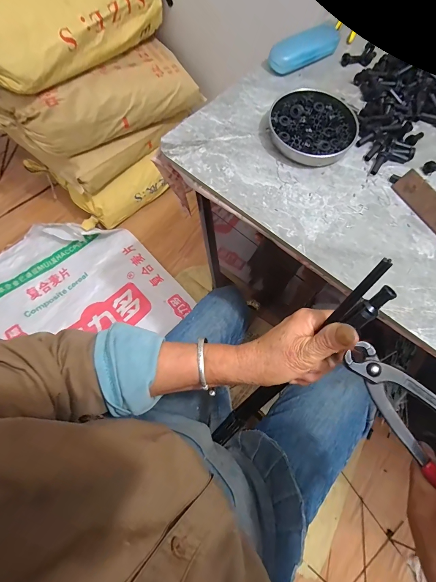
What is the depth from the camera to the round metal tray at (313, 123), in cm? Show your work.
Edges: (268, 126), (358, 126)
Physical size across the line of sight ≈ 14.6 cm
Size in pixels = 358 - 268 = 90 px
Focal length ≈ 280 px
Depth = focal length × physical size / size in pixels = 280 × 14.6 / 90 = 45.4 cm
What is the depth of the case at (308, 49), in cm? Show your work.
Edges: (267, 65), (339, 33)
Physical size across the line of sight ≈ 14.5 cm
Size in pixels = √((339 - 267)² + (65 - 33)²) = 79 px
Depth = focal length × physical size / size in pixels = 280 × 14.5 / 79 = 51.4 cm
